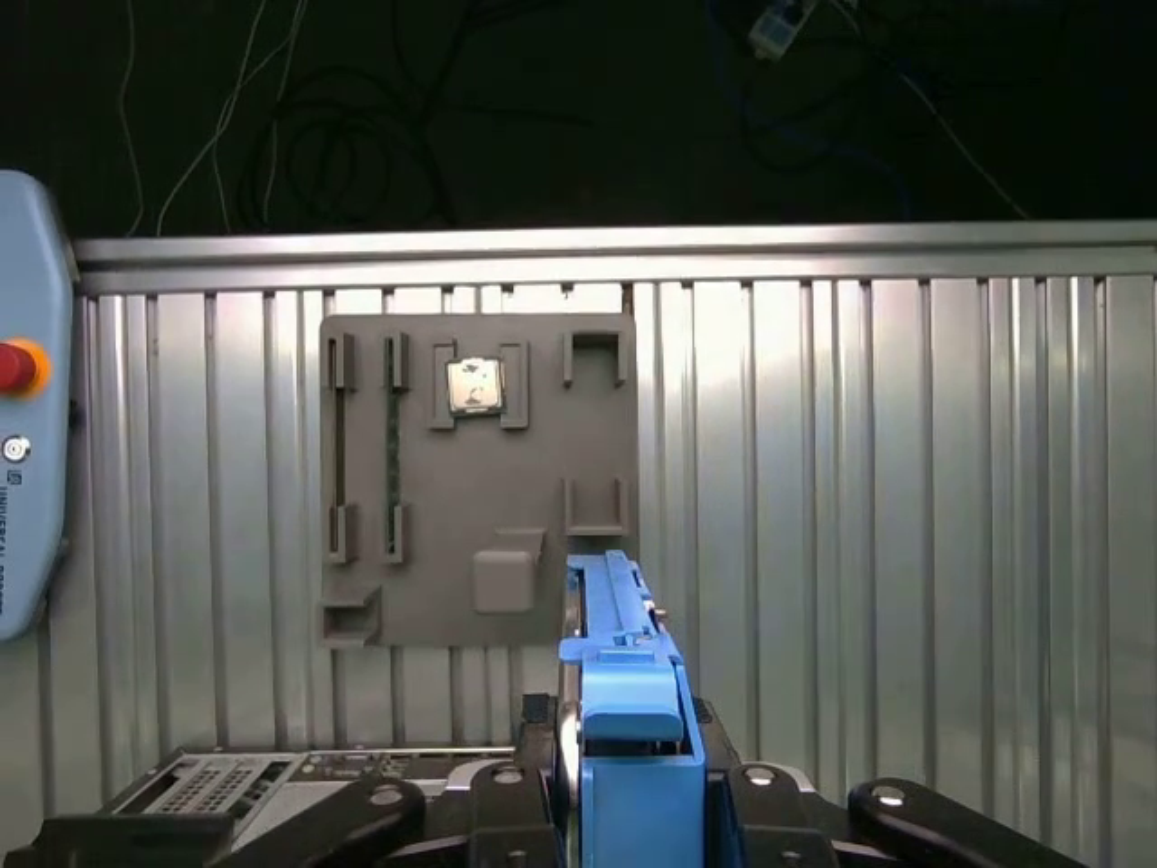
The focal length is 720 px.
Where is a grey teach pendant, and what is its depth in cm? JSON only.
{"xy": [28, 471], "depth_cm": 43.9}
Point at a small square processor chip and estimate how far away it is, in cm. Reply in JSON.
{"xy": [476, 386], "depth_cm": 45.4}
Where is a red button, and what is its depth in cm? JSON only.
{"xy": [15, 367], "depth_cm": 42.2}
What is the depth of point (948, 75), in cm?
130.3
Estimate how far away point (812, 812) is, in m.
0.110
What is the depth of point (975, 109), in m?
1.306
